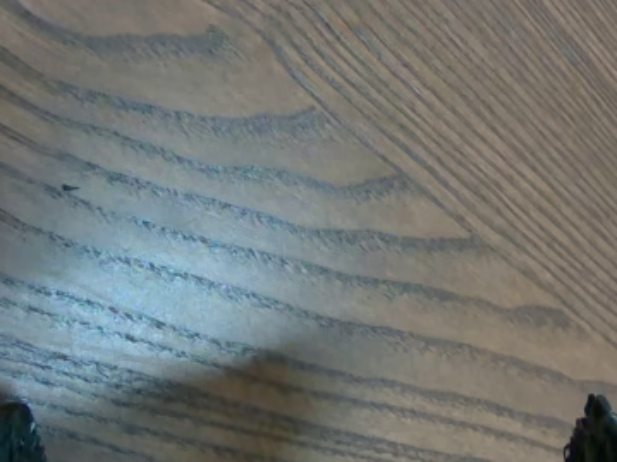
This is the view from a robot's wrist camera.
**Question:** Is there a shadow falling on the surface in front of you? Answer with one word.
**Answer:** Yes

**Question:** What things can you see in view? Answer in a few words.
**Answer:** A wood-grain surface and two dark gripper tips.

**Question:** If I'm looking through this camera, how far away is pixel (246, 158)? (Unit: centimeters) Answer in JSON.
**Answer:** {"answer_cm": 13.0}

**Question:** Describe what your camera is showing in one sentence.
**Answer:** A brown wood-grain surface with dark wavy lines fills the view, with a patch of light and a shadow on the left and the dark tips of my gripper in the bottom corners.

**Question:** Please report the distance between the lens and the soft white glare located at (59, 265). (Unit: centimeters) Answer in JSON.
**Answer:** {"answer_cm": 10.8}

**Question:** Please tell me the depth of pixel (50, 151) as seen from the camera. (Unit: centimeters) Answer in JSON.
**Answer:** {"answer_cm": 10.9}

**Question:** Is pixel (165, 55) or pixel (423, 117) the nearer one? Answer in JSON.
**Answer:** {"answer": "pixel (165, 55)"}

